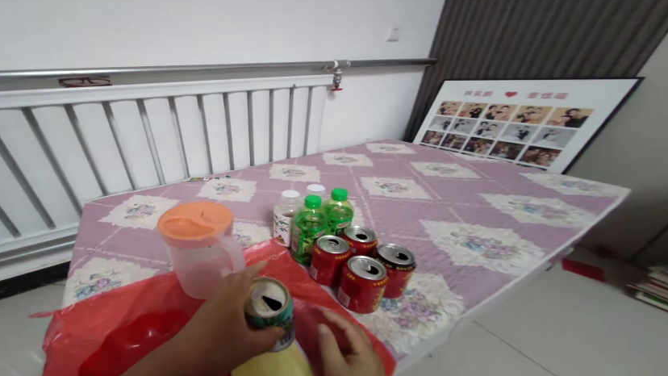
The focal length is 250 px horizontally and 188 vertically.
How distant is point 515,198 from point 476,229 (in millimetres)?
282

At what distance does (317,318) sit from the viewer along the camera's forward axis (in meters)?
0.475

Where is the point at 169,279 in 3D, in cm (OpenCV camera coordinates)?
(-32.6, 25.4, 47.0)

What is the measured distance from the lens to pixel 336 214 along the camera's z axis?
596mm

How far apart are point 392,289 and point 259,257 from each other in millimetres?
249

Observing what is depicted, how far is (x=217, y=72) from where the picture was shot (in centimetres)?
79.0

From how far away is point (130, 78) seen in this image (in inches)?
23.30

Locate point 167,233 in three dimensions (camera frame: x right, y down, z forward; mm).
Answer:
(-249, 98, 344)

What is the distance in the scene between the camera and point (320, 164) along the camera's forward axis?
113.6 cm

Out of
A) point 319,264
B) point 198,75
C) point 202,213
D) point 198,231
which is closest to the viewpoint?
point 198,231

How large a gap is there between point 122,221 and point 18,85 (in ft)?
1.897

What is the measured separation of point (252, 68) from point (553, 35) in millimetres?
1183

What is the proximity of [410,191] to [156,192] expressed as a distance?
34.20 inches

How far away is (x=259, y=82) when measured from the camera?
2.802ft

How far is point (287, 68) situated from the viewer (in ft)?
3.122

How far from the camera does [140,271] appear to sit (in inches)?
18.26

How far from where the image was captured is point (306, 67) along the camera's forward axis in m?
1.006

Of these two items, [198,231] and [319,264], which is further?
[319,264]

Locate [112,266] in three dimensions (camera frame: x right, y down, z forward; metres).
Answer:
(-0.470, 0.237, 0.457)

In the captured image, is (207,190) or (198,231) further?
(207,190)

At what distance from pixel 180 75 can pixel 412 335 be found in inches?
39.73

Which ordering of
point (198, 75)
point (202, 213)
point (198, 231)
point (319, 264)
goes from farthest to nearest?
point (198, 75)
point (319, 264)
point (202, 213)
point (198, 231)
